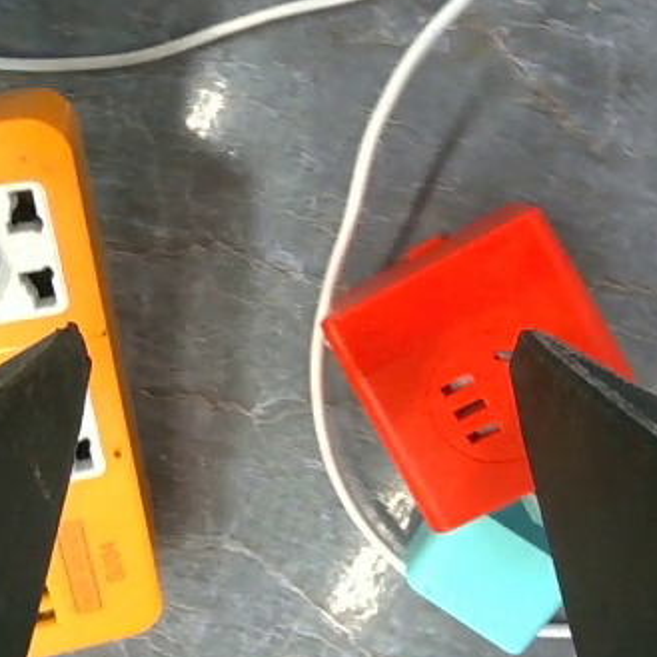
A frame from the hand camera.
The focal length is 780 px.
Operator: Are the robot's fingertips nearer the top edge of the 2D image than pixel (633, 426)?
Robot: yep
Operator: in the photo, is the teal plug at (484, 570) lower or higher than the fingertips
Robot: lower
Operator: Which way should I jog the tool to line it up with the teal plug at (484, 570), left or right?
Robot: right
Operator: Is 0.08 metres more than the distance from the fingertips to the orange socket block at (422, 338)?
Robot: yep
